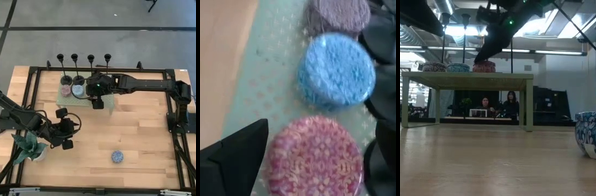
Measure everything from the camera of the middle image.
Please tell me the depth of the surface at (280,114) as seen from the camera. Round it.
The z-distance from the camera to the surface at (280,114) is 29 cm.
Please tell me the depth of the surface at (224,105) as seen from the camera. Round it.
The z-distance from the camera to the surface at (224,105) is 27 cm.
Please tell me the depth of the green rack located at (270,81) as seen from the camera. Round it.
The z-distance from the camera to the green rack located at (270,81) is 30 cm.
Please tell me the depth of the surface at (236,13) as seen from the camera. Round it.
The z-distance from the camera to the surface at (236,13) is 32 cm.
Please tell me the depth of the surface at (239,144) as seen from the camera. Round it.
The z-distance from the camera to the surface at (239,144) is 7 cm.
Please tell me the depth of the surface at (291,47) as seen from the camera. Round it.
The z-distance from the camera to the surface at (291,47) is 33 cm.
